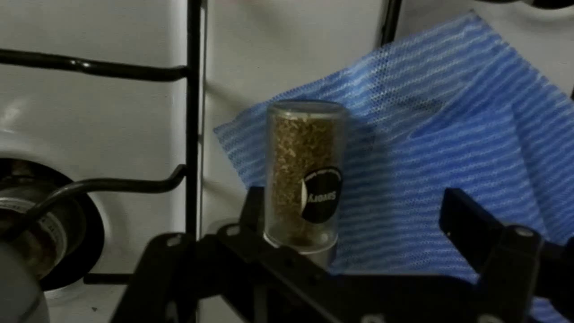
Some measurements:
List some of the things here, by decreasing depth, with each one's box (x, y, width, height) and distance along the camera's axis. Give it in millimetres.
- black metal stove grate: [0, 0, 202, 238], 183 mm
- blue striped cloth: [215, 13, 359, 267], 178 mm
- glass spice jar: [264, 100, 84, 154], 163 mm

